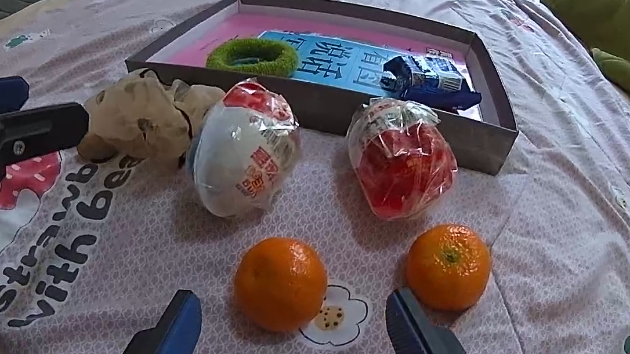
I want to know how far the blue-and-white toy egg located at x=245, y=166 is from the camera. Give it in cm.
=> 15.2 cm
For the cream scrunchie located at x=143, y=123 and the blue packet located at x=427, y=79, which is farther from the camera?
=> the blue packet
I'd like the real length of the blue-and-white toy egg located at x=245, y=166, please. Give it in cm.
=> 6.5 cm
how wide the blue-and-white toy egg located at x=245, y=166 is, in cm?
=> 4.6 cm
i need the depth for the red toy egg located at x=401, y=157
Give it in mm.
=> 157 mm
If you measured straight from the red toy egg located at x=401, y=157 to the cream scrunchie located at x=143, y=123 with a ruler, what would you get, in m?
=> 0.128 m
